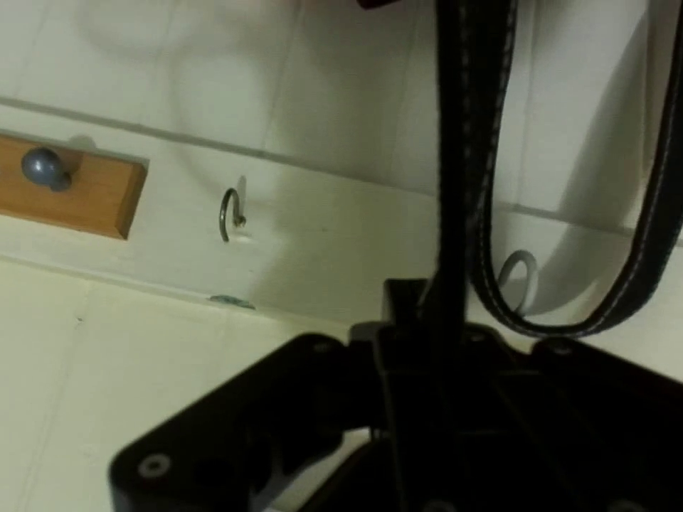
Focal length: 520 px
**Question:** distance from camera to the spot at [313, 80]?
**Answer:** 351 mm.

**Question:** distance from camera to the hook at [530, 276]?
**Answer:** 310 mm.

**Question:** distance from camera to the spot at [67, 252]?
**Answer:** 292 mm.

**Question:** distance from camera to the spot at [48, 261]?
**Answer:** 292 mm.

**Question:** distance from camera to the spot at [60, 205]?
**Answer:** 284 mm.

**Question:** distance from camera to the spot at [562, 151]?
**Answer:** 364 mm.

